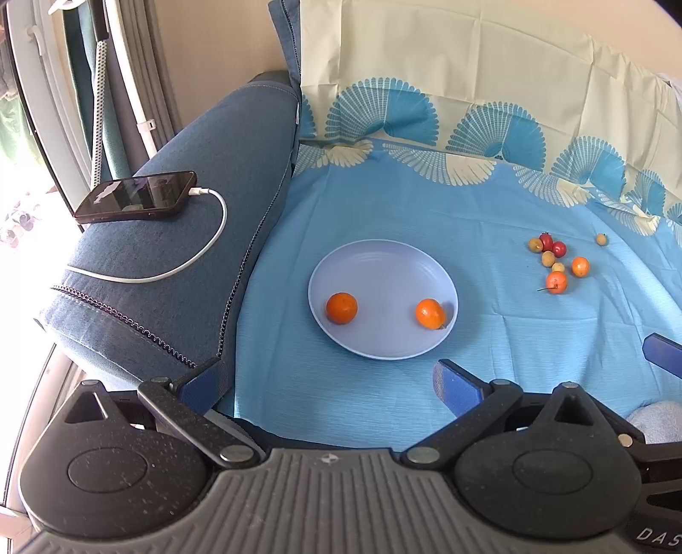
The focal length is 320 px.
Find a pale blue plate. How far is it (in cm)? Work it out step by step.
Pixel: (384, 273)
Edges: (308, 300), (458, 300)
Apparent size = 458 − 308 = 150 px
Physical size ≈ 20.0 cm
Depth = focal length × physical size / apparent size = 320 × 20.0 / 150 = 42.7 cm
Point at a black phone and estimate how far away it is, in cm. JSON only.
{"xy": [137, 196], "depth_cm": 30.8}
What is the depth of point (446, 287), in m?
0.424
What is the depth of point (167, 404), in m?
0.077
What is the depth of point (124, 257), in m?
0.266
